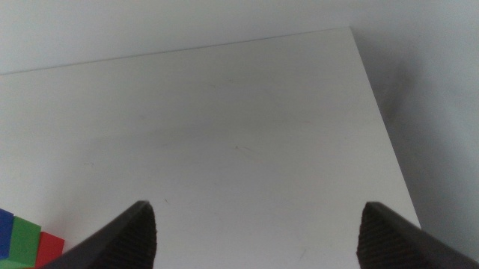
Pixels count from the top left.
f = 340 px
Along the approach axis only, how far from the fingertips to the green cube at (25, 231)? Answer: ~9.0 in
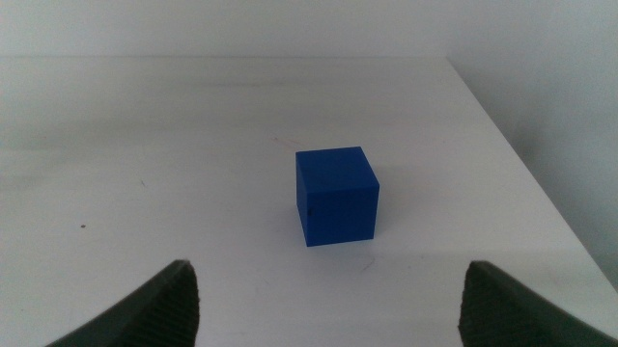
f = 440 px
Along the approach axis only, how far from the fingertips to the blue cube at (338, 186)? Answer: ~6.6 in
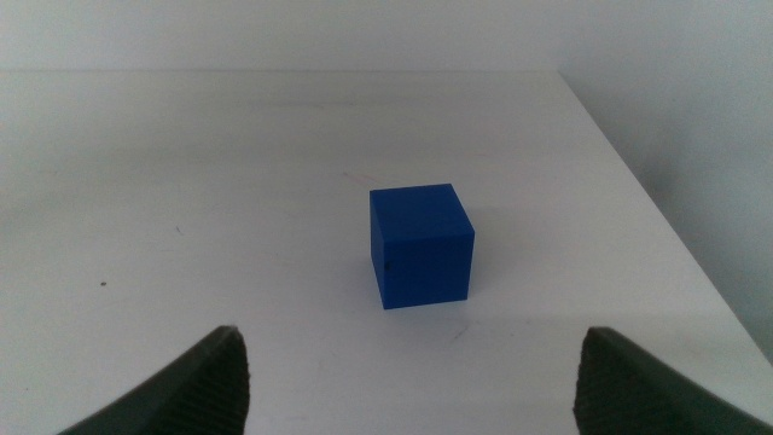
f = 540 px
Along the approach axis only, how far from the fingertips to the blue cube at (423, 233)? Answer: ~6.6 in
